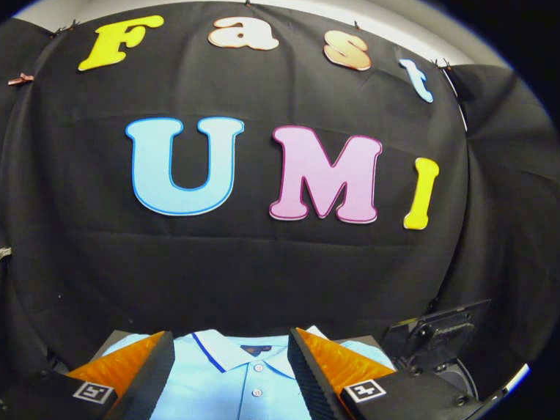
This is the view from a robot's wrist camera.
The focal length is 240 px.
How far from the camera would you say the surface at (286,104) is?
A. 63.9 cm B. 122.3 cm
A
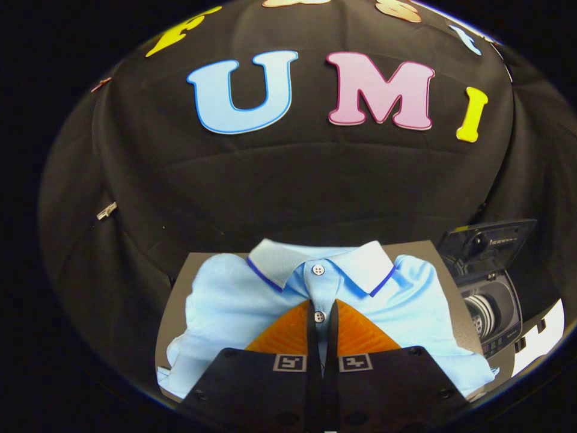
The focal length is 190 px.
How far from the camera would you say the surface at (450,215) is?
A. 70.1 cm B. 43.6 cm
A
